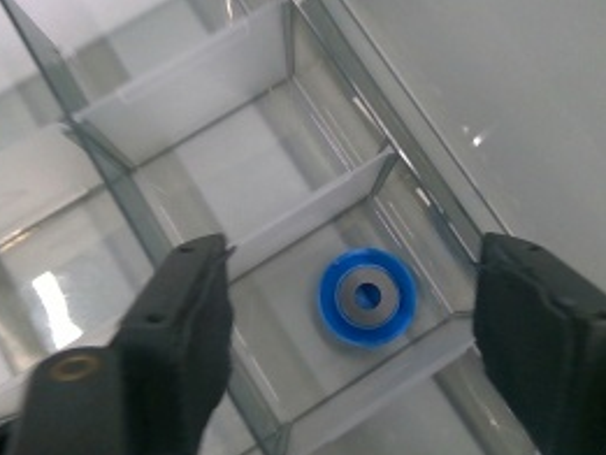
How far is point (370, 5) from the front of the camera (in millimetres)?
163

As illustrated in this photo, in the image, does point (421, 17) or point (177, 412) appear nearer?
point (177, 412)

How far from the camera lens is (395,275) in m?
0.149

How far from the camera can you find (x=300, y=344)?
0.504 feet

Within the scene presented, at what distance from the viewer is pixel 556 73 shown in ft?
0.540

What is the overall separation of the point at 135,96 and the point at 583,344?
0.113 m

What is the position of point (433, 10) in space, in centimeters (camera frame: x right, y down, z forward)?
(4.2, -7.1, 16.5)

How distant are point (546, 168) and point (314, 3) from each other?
8.8cm

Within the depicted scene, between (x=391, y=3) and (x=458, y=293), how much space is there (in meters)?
0.095

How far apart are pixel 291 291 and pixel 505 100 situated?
3.62 inches

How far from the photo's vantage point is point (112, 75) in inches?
6.68

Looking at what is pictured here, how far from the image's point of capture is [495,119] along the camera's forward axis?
16.2cm

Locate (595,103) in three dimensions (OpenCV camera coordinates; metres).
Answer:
(0.095, -0.040, 0.163)

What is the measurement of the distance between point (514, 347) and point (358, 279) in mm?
66

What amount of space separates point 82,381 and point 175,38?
5.46 inches

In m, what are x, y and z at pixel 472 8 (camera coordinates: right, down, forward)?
(0.056, -0.072, 0.167)

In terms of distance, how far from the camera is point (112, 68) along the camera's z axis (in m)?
0.170

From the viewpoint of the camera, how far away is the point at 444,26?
6.50 inches

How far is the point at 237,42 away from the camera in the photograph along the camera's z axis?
135 mm

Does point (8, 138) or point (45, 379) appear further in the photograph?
point (8, 138)
